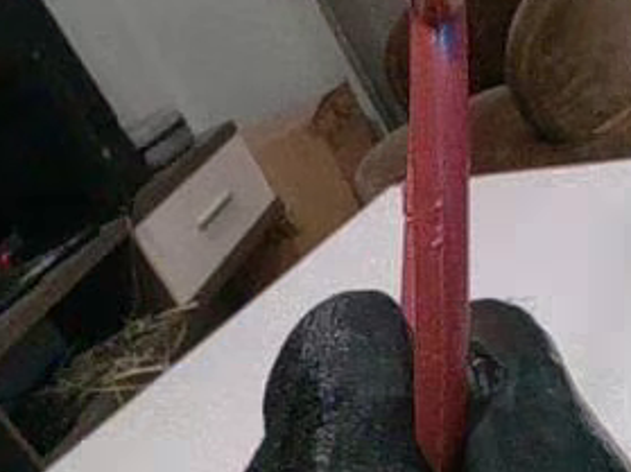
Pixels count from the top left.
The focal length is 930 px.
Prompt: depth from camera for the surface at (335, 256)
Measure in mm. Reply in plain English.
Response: The camera is separated from the surface at (335, 256) by 702 millimeters.

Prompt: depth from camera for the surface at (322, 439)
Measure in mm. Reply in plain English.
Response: The camera is separated from the surface at (322, 439) by 68 millimeters.

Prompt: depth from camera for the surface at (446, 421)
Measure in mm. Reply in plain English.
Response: The camera is separated from the surface at (446, 421) by 70 millimeters.

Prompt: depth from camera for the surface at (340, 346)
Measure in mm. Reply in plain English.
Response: The camera is separated from the surface at (340, 346) by 78 millimeters.

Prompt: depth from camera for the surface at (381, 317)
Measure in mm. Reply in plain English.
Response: The camera is separated from the surface at (381, 317) by 83 millimeters.

